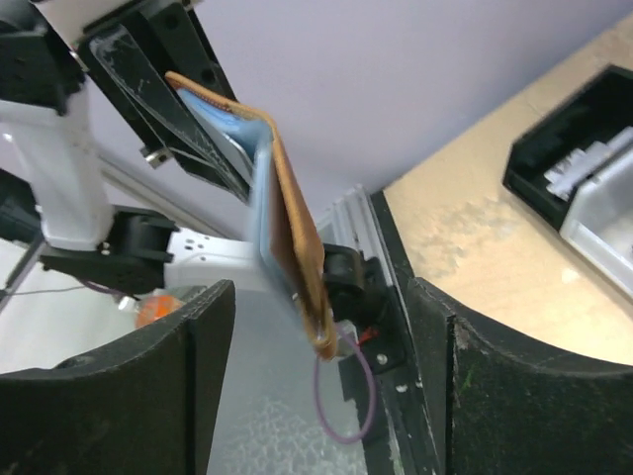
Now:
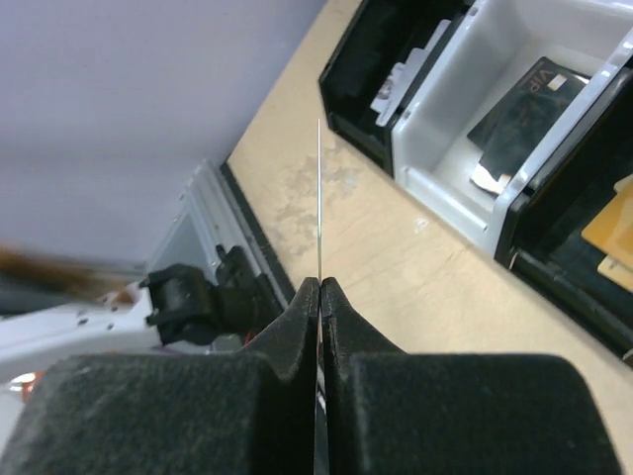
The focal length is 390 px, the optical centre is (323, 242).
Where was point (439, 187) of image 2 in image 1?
[607, 244]
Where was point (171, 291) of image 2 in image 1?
[336, 262]
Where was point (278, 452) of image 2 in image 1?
on the gripper
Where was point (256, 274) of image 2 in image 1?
[388, 284]
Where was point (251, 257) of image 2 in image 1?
[386, 270]
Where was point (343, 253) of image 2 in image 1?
[484, 284]
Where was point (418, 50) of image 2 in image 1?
[601, 144]
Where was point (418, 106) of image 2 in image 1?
[607, 177]
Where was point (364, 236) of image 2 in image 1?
[509, 274]
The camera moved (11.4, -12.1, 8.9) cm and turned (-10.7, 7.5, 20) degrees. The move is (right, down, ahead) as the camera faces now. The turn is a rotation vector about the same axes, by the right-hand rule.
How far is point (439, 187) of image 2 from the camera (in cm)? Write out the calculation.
In image 1: (607, 244)
Lens distortion: small
Without the rotation = (607, 244) rotated by (10.7, -7.5, -20) degrees = (517, 89)
Parallax in y = 89 - 187 = -98 px
Pixels from centre = 89 - 242 = -153 px
Depth = (focal length * move down - pixels from centre * move ahead) / parallax = (390 * (-12.1) - (-153) * 8.9) / (-98) = (-4719 - (-1361.7)) / (-98) = -3357.3 / (-98) = 34.3 cm
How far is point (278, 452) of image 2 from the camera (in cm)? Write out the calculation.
In image 1: it moves with the camera, so can't triangulate
Depth by eye: about 5.0 cm
